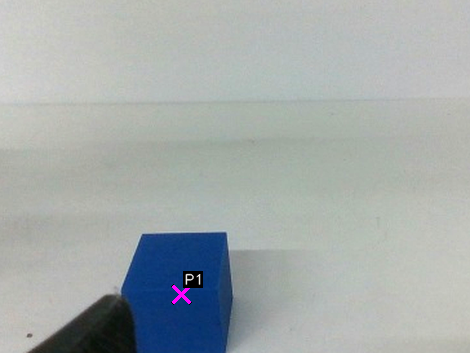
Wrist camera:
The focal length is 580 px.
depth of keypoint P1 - 29cm
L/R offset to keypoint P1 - left: 6cm
